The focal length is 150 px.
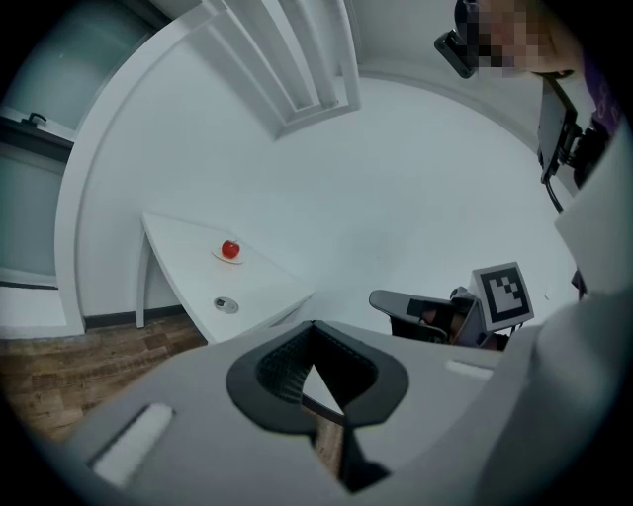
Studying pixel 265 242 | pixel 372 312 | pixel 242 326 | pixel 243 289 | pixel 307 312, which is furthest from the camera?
pixel 265 242

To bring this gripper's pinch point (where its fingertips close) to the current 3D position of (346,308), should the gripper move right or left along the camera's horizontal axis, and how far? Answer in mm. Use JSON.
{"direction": "right", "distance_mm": 153}

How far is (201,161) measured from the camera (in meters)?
0.633

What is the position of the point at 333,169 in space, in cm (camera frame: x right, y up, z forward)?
(10.7, 51.7, 85.8)

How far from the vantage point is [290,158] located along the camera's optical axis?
0.951 m

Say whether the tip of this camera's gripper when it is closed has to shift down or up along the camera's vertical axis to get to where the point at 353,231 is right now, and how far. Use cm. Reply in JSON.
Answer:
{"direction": "up", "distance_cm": 16.5}

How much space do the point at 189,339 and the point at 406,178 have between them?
1752 millimetres

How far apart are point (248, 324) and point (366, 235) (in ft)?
2.233

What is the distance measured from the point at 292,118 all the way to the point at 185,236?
3.977 feet

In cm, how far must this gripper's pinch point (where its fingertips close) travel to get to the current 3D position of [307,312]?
77.2

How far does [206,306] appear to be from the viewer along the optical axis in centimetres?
29.2

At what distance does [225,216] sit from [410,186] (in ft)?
4.023

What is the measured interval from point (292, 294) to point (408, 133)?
3.986ft

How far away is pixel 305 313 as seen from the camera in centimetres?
82.3

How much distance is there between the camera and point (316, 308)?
0.808m

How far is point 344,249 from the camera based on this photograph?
2.629 ft

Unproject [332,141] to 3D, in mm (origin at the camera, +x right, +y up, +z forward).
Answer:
(110, 753, 879)

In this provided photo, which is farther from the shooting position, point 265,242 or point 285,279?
point 265,242

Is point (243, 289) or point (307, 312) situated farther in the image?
point (307, 312)

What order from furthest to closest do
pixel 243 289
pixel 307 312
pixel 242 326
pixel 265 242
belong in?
pixel 265 242 > pixel 307 312 > pixel 243 289 > pixel 242 326

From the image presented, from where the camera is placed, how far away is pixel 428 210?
0.694m

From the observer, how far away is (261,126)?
826mm

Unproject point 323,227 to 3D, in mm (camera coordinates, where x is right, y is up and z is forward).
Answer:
(41, 139, 842)

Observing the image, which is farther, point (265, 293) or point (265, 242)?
point (265, 242)

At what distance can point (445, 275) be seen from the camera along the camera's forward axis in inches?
25.30

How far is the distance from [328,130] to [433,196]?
82.4cm

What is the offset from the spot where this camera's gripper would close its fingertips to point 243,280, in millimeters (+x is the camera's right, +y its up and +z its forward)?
(-281, -52, 412)
